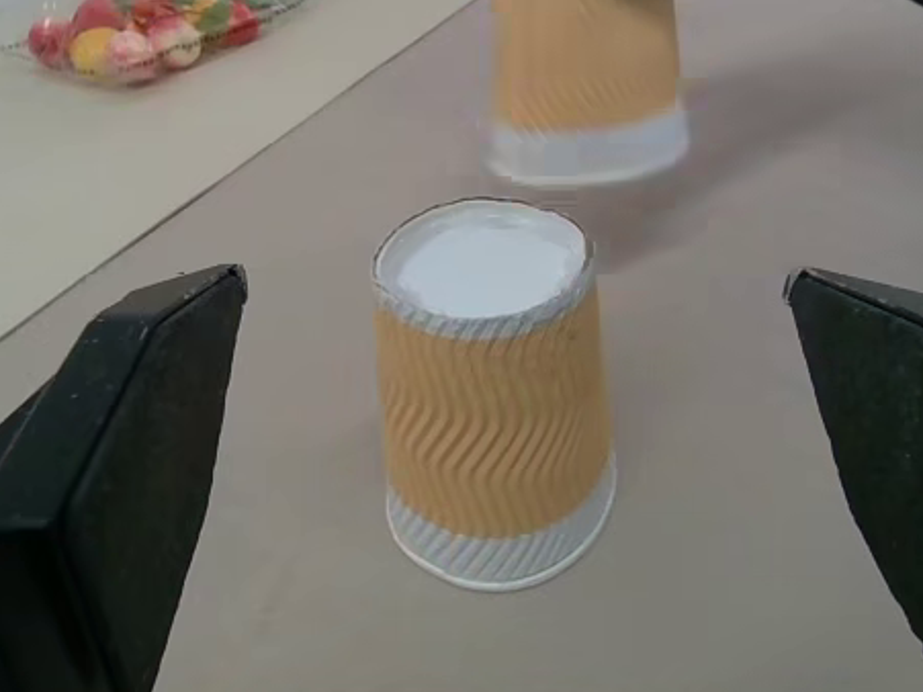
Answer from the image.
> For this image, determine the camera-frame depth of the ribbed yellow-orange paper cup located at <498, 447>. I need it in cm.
19.3 cm.
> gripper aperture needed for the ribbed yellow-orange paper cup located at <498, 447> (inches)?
2.2 in.
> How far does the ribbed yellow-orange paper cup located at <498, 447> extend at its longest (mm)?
104 mm.
